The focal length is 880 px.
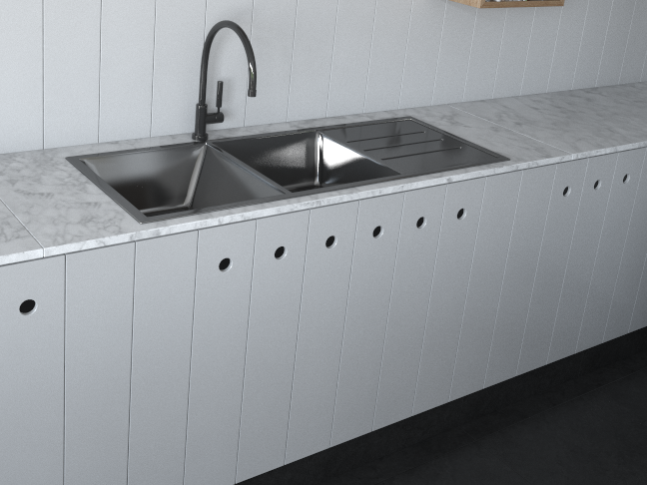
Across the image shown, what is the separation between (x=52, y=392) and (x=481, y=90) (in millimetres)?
1923

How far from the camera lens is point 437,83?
3039 millimetres

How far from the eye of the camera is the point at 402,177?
2345 mm

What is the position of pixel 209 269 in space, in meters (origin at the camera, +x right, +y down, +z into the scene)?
(-0.26, 0.06, 2.04)

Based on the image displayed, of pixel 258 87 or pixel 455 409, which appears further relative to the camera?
pixel 455 409

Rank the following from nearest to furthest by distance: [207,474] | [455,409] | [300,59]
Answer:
[207,474]
[300,59]
[455,409]

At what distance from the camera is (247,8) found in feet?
8.11

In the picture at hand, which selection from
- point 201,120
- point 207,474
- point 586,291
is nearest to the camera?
point 207,474

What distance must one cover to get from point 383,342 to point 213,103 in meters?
0.84

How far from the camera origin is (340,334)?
2.39 metres

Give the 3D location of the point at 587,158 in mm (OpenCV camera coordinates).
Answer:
(828, -264, 2753)

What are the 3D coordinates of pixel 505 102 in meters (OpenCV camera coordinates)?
(0.67, -0.52, 3.21)

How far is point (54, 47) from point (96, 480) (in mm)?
1051

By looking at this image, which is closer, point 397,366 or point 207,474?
point 207,474

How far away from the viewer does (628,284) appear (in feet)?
10.5

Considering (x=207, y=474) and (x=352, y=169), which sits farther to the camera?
(x=352, y=169)

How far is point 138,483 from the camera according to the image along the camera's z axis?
2167 millimetres

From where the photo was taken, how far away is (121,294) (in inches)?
75.7

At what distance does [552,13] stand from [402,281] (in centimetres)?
141

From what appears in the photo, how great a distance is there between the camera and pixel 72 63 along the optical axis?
2.24 m

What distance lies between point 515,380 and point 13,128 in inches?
70.4

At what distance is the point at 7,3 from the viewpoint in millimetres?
2080

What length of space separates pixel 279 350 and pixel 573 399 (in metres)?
1.31
